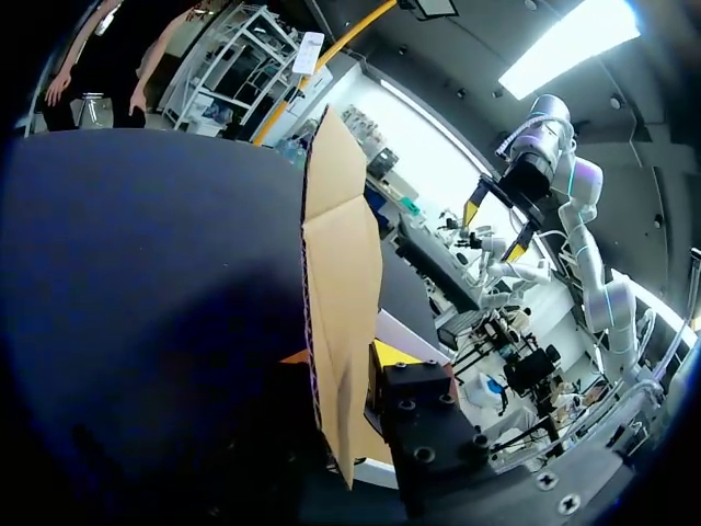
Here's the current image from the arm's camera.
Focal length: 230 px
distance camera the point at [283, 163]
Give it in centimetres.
That's 64.6 centimetres.

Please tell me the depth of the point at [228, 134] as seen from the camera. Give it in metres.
I'd say 2.639 metres.

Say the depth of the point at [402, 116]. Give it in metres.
4.221 metres.

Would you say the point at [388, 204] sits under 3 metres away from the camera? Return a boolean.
False

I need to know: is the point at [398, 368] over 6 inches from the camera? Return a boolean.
False

